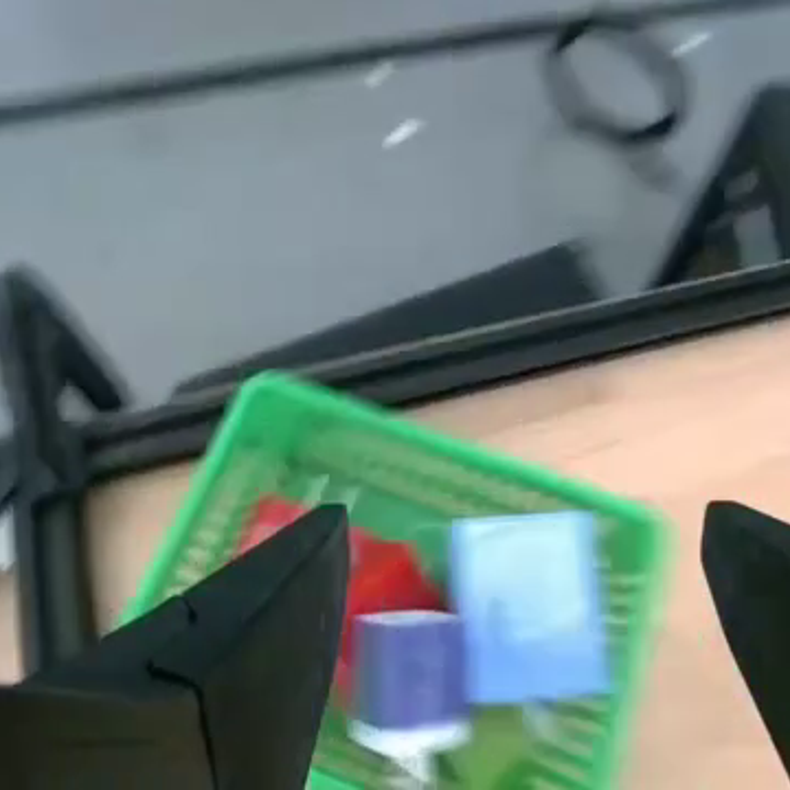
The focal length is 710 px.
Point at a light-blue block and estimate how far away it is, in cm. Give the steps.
Position in the image: (523, 604)
Endpoints: (518, 514), (534, 700)
Span in the image = sqrt((534 - 518)**2 + (700 - 514)**2) = 187 px
Actual span ~ 5.4 cm
Depth = focal length * actual span / span in the image = 710 * 5.4 / 187 = 20.5 cm
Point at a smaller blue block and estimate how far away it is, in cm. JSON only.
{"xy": [404, 672], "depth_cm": 19.6}
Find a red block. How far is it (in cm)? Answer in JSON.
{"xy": [376, 582], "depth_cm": 22.5}
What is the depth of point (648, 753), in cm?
25.2
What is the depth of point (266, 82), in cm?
137.9
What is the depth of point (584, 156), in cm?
134.8
